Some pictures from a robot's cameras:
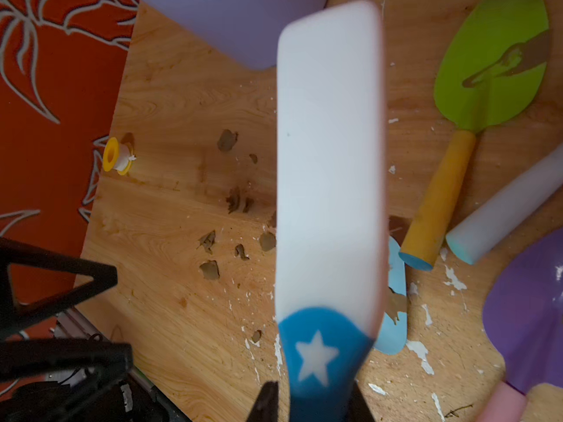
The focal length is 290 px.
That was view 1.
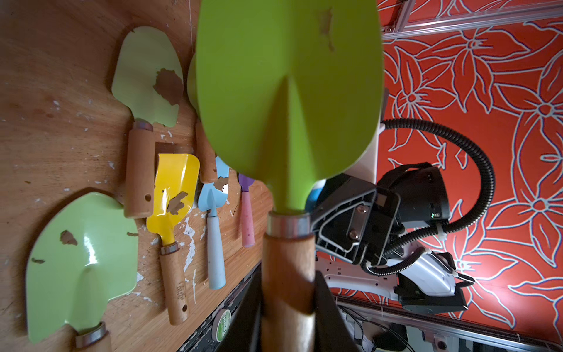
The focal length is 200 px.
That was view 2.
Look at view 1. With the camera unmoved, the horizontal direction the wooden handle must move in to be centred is left.
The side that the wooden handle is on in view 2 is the left.
